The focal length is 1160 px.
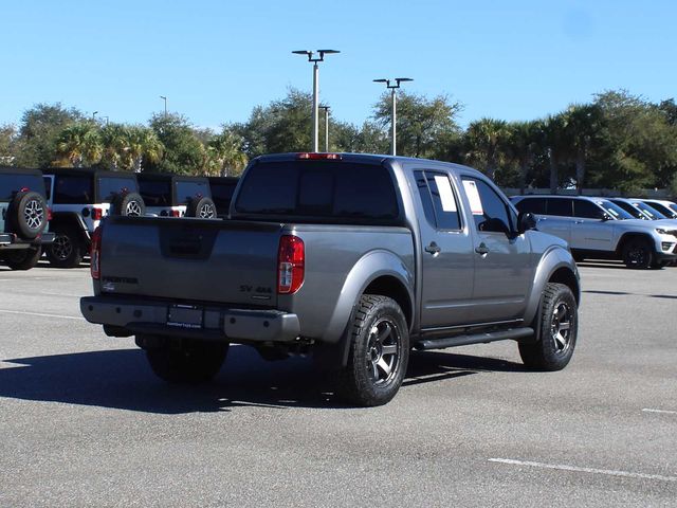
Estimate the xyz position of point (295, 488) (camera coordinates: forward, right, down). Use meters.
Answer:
(6.20, -0.23, 1.25)

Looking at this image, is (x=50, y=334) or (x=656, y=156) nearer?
(x=50, y=334)

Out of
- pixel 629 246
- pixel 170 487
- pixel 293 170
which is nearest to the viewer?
pixel 170 487

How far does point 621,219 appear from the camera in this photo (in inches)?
1182

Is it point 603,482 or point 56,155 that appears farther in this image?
point 56,155

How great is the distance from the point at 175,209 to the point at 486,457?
19.9 meters

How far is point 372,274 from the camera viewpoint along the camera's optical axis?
8.61m

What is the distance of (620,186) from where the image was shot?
63.9 m

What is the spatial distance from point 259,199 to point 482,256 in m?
2.00

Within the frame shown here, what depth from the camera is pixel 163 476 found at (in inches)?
252

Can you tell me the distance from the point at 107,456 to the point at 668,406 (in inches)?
175

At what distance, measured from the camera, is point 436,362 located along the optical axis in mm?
11516

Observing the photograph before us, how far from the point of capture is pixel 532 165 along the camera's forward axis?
7900 centimetres

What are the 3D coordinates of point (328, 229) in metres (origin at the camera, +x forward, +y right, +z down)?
(8.27, -0.07, -0.18)

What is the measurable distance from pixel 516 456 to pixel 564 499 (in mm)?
1006

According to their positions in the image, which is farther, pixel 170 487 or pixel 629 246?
pixel 629 246

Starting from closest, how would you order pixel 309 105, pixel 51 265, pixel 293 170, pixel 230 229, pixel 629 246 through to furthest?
pixel 230 229 → pixel 293 170 → pixel 51 265 → pixel 629 246 → pixel 309 105

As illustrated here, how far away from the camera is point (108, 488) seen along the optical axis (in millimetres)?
6137

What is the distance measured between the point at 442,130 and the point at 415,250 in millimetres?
60727

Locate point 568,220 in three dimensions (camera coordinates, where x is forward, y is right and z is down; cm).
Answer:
(3005, 596, -86)

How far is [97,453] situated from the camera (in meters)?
6.95

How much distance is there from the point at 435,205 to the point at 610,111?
56.7 metres

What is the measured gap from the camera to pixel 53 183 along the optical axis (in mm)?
24500
